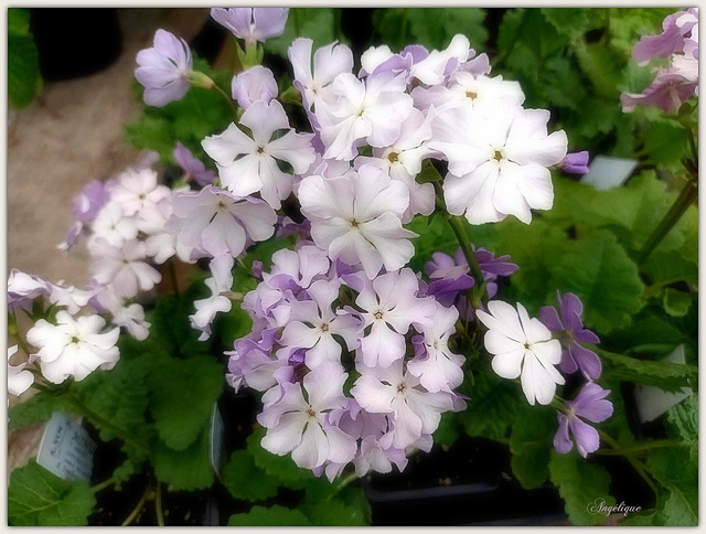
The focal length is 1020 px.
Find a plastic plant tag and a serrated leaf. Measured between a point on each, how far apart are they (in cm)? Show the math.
Plastic plant tag: at (660, 397), depth ≈ 41.0 cm
Serrated leaf: at (600, 280), depth ≈ 40.1 cm
Difference in the image plane ≈ 5.4 cm
Depth difference = 41.0 − 40.1 = 0.9 cm
Straight-line distance = √(difference in the image plane² + depth difference²) = √(5.4² + 0.9²) = 5.5 cm
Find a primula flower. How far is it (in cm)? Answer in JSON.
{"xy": [498, 160], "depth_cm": 30.1}
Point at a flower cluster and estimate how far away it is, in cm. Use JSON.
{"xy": [345, 362], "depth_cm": 32.7}
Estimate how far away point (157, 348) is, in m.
0.444
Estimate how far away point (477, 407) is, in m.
0.391
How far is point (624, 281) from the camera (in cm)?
39.6
